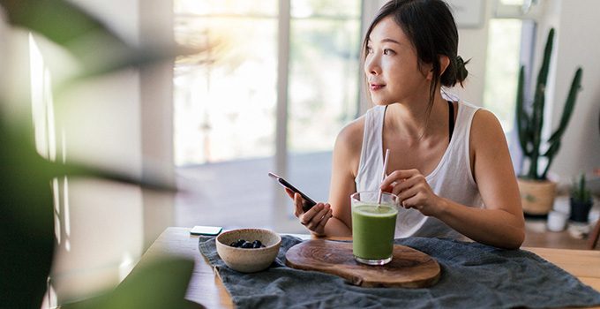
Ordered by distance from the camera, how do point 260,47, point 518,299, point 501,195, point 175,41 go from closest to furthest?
point 175,41
point 518,299
point 501,195
point 260,47

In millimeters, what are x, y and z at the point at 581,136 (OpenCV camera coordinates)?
(1815, -117, 3900)

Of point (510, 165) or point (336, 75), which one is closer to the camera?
point (510, 165)

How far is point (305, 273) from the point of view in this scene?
42.8 inches

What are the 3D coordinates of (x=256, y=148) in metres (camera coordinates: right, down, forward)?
(-0.31, -0.04, 4.24)

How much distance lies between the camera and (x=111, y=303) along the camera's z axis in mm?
288

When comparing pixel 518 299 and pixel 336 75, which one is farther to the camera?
pixel 336 75

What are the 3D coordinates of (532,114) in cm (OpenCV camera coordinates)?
(138, -24, 357)

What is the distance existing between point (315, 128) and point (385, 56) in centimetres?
237

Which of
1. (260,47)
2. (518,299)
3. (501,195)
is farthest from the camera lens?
(260,47)

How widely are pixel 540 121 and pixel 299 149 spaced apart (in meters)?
1.43

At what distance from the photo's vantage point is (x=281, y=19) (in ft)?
11.4

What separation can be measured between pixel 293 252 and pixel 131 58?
97cm

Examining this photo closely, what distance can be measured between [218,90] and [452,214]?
2512mm

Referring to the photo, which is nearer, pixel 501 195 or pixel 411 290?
pixel 411 290

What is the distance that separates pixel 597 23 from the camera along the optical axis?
3.76 metres

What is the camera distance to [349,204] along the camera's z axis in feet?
5.21

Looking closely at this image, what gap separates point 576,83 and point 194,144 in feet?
7.54

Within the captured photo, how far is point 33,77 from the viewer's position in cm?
26

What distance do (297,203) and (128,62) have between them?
3.56 feet

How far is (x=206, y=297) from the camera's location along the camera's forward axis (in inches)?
29.8

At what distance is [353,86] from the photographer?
12.5 ft

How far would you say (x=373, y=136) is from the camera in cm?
161
